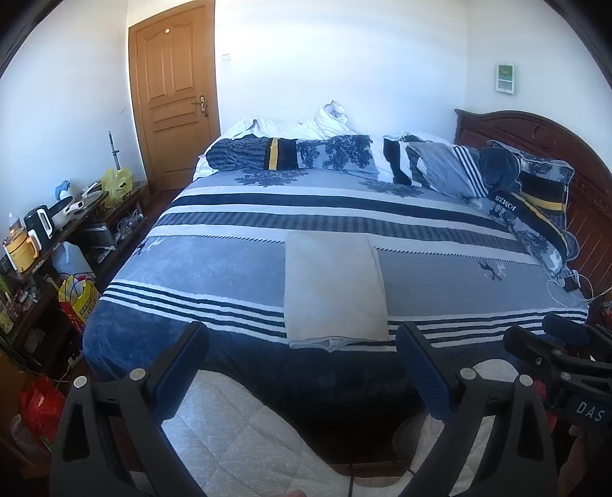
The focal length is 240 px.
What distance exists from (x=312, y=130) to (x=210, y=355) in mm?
1385

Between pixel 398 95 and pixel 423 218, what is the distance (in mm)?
1607

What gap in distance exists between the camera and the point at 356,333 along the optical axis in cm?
42.8

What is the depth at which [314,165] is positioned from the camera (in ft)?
3.831

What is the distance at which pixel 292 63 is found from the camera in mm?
1526

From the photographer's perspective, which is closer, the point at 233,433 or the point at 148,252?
the point at 233,433

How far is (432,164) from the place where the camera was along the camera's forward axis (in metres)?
0.946

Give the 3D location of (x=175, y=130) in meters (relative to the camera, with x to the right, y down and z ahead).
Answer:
(-1.303, -1.276, 1.882)

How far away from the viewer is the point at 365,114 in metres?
1.797

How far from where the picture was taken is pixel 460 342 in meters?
0.416

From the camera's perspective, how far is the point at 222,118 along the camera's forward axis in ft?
6.071

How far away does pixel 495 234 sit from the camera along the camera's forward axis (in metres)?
0.753

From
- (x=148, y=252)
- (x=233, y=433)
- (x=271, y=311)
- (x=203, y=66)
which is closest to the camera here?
(x=233, y=433)

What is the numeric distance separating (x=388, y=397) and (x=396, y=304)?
216 millimetres

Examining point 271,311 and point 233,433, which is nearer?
point 233,433

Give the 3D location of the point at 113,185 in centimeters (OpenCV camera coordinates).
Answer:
(-131.4, -48.8, 117.8)

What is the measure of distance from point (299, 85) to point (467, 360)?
2171mm
